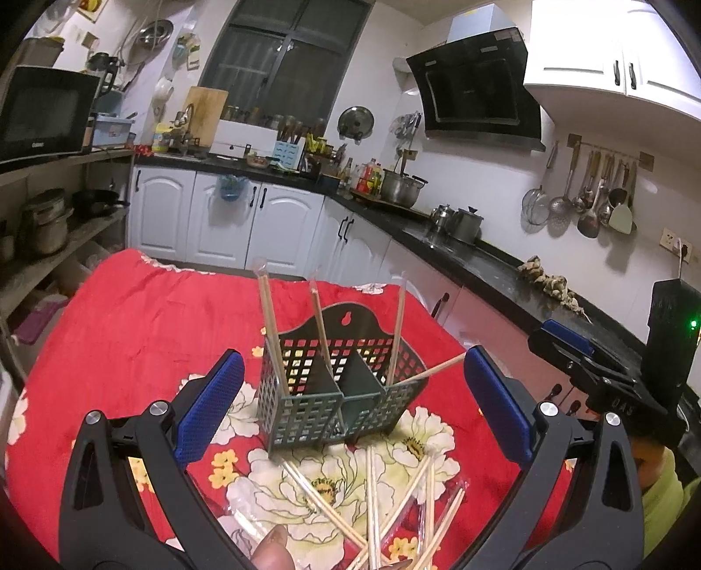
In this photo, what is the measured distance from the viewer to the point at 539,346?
0.499 feet

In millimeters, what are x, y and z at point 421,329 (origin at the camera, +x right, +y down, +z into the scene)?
(164, 116, 603)

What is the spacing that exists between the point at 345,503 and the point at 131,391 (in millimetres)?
281

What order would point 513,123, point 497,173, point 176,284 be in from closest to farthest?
point 176,284
point 513,123
point 497,173

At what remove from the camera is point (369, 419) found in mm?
291

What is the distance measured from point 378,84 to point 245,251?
1786 mm

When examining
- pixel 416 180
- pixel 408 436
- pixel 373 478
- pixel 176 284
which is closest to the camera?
pixel 373 478

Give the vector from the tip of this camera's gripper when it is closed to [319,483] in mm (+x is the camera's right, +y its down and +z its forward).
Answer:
(-33, 183, 96)

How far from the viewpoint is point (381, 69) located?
1.84m

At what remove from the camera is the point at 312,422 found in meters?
0.24

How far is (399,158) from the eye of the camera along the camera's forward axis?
194.3 cm

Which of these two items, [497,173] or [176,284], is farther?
[497,173]

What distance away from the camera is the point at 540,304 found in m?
0.57

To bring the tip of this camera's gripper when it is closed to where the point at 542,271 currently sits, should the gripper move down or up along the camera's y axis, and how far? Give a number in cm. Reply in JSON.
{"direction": "up", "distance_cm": 6.2}

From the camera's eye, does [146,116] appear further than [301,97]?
No

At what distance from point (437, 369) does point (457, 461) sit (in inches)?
6.54

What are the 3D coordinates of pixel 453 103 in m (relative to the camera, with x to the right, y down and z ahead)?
(0.592, -1.011, 1.231)

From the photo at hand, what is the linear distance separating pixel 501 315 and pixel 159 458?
638 mm

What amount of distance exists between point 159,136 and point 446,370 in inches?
86.99

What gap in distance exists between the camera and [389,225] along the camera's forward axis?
3.213 ft

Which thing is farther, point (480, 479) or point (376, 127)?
point (376, 127)

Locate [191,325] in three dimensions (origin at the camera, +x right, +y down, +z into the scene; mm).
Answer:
(-258, 76, 381)

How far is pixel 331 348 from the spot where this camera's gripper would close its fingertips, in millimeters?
180

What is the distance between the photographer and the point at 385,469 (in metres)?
0.27

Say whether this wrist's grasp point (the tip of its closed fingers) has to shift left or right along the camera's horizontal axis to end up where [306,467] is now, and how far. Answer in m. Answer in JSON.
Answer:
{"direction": "left", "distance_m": 0.049}

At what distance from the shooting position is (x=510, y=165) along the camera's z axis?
1.08 meters

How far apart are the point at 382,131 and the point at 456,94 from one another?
101.2 centimetres
